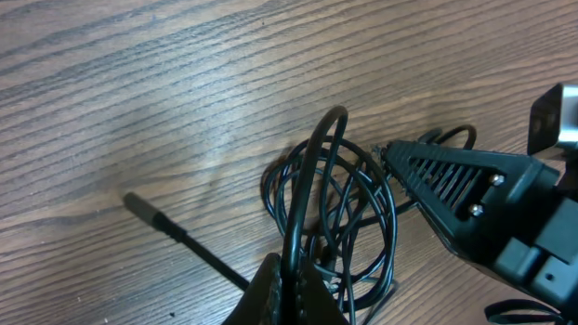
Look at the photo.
Verify: the surface at (295,106) has smaller depth from the camera than the surface at (422,134). Yes or no?
Yes
Tell me the distance between the camera and the surface at (417,65).
28.1 cm
What's the additional depth of the surface at (520,133) compared with the surface at (448,248)?
14.3 cm
How far back from the lens is the surface at (438,233)?
19.3 cm
What's the camera depth reading for the surface at (53,123)?
18.7 cm
